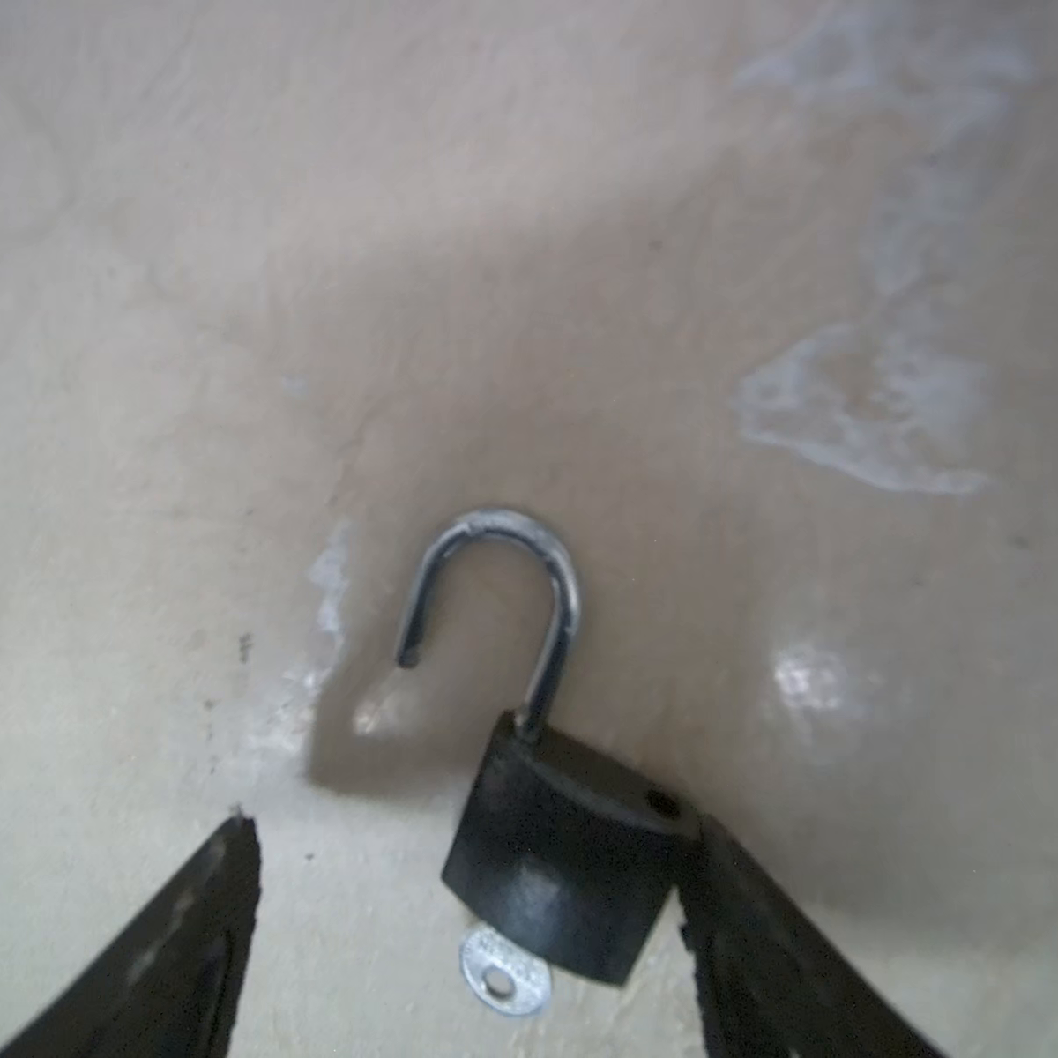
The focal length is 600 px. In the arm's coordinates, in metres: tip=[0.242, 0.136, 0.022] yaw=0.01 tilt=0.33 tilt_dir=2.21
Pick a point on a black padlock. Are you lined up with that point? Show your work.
Black padlock: at (576, 839)
Where the gripper would land: (463, 861)
Error right in the image ≈ 0.017 m
Error up in the image ≈ 0.010 m
Image right, in the arm's axes = (cos(yaw), sin(yaw)) = (cos(0.01), sin(0.01)) = (1.000, 0.010)
Image up, in the arm's axes = (-sin(yaw), cos(yaw)) = (-0.010, 1.000)
Move = error right × image right + error up × image up = 0.017 × (1.000, 0.010) + 0.010 × (-0.010, 1.000) = (0.017, 0.010) m
Goal = tip + move = (0.242, 0.136) + (0.017, 0.010) = (0.259, 0.146) m
Length of the move = √(0.017² + 0.010²) = 0.01972 m
Lined up (within 0.02 m)? 0.01972 < 0.02, so yes
